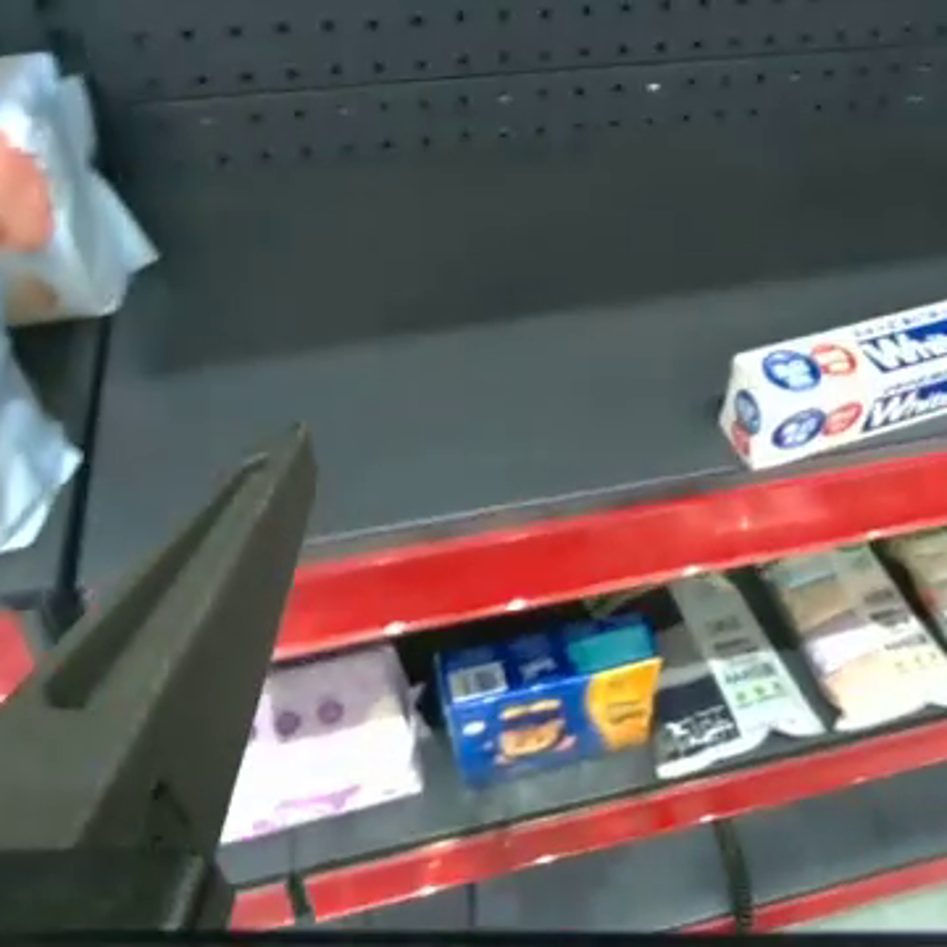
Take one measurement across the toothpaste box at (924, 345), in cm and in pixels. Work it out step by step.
Physical size: about 5.1 cm
Endpoints: (915, 309), (942, 411)
Size in the image = sqrt((942 - 915)^2 + (411 - 309)^2) = 106 px
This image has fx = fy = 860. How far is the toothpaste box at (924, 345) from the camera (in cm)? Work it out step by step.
Distance = focal length * physical size / size in the image = 860 * 5.1 / 106 = 41.4 cm
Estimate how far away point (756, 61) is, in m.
0.555
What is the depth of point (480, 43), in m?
0.505
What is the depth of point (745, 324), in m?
0.465
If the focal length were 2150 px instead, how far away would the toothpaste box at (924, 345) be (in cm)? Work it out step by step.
Distance = focal length * physical size / size in the image = 2150 * 5.1 / 106 = 103.4 cm
